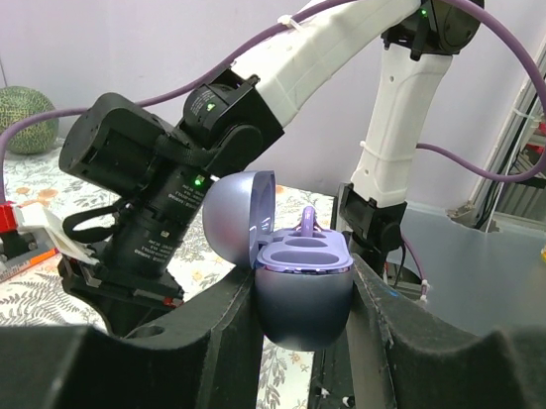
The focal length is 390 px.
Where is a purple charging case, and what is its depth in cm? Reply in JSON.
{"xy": [302, 262], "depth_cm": 10.9}
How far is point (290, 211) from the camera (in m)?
0.74
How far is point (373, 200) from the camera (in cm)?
50.6
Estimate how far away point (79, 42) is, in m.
0.76
